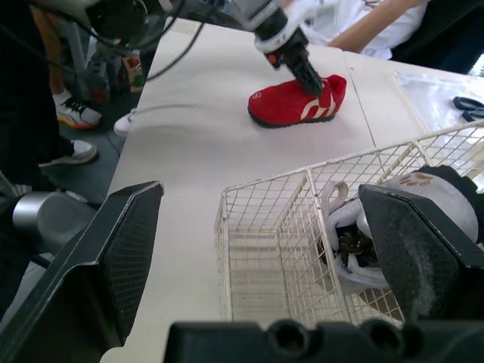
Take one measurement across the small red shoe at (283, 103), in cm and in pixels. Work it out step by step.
Actual span ≈ 14.9 cm
Opposite edges: (248, 109), (344, 95)
Apparent span = √((344 - 248)² + (109 - 95)²) = 97 px
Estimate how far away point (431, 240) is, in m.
0.066
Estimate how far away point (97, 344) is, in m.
0.065
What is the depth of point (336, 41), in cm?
76.7
